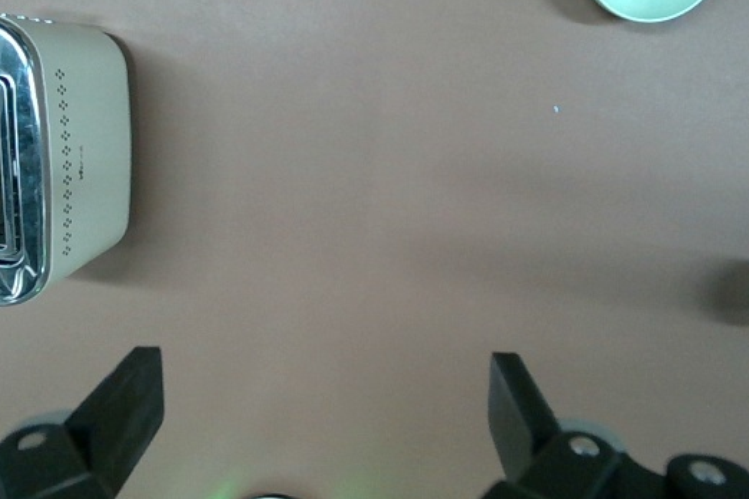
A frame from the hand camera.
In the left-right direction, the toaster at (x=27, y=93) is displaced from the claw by 258 millimetres to the left.
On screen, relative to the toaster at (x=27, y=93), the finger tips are lower.
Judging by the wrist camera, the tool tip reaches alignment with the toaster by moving up.
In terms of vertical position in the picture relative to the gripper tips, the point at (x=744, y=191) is further up.
